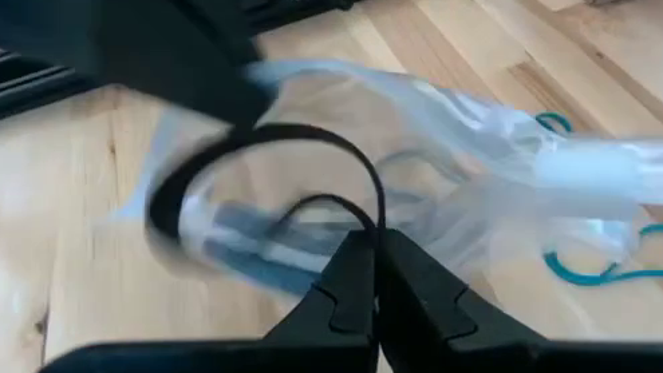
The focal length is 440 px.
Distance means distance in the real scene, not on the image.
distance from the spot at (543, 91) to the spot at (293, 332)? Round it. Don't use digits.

twenty-nine centimetres

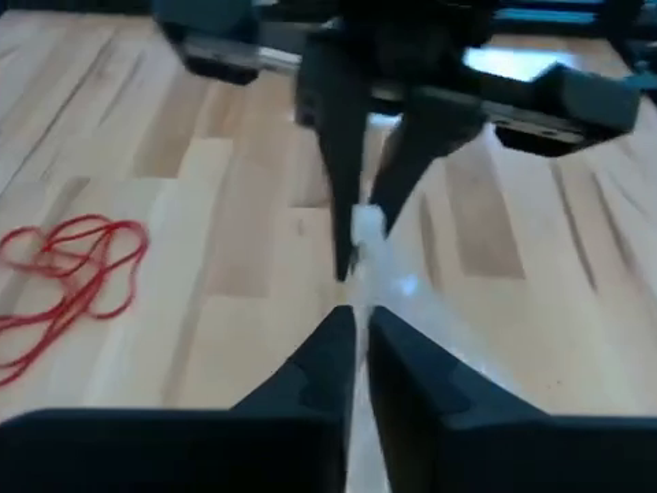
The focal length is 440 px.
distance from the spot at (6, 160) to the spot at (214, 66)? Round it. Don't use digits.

twenty-eight centimetres

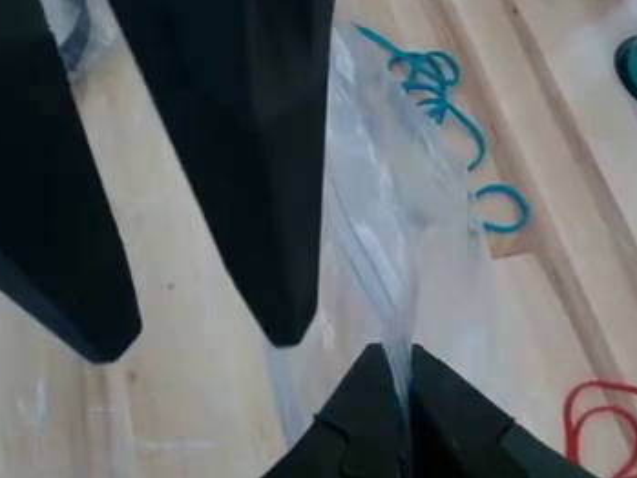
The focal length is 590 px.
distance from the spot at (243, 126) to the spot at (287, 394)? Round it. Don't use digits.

twenty centimetres

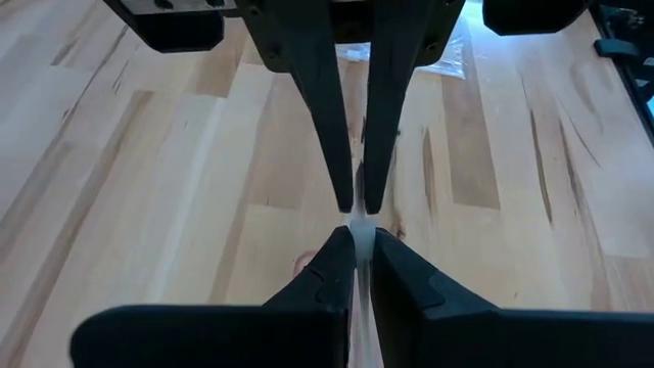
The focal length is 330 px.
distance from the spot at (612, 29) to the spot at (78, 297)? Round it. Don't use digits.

sixty-seven centimetres

